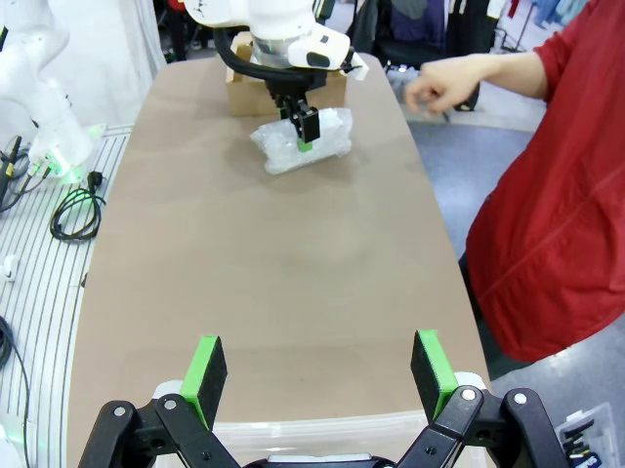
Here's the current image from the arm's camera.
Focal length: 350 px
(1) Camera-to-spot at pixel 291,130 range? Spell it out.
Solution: twenty-three inches
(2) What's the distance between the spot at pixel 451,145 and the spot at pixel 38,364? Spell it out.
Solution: eighty-nine inches
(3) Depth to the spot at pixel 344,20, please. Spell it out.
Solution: one hundred eleven inches
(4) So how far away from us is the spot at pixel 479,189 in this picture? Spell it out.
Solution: seventy-four inches
